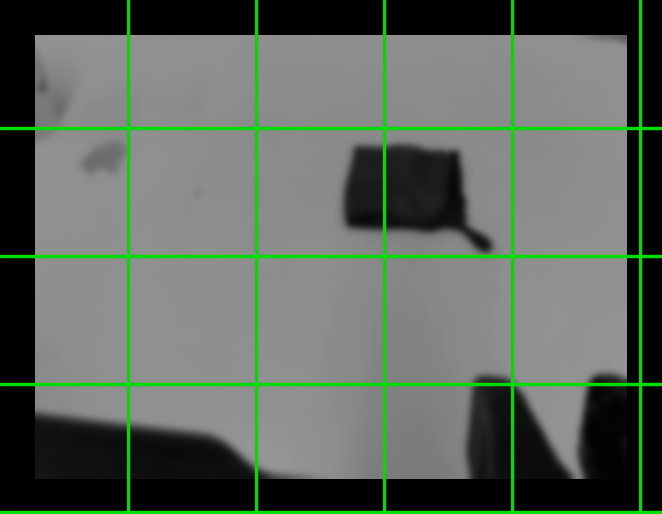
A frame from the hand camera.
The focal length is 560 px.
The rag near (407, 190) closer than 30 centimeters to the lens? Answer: Nope
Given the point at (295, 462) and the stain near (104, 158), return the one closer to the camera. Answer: The point at (295, 462)
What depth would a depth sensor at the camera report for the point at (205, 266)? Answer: Roughly 54.9 centimeters
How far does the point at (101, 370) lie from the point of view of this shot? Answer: Roughly 49.1 centimeters
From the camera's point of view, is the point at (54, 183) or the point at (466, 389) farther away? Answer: The point at (54, 183)
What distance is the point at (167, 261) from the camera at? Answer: Roughly 55.1 centimeters
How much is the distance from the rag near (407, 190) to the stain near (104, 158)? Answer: Roughly 33.0 centimeters
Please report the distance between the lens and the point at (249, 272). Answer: Roughly 54.7 centimeters
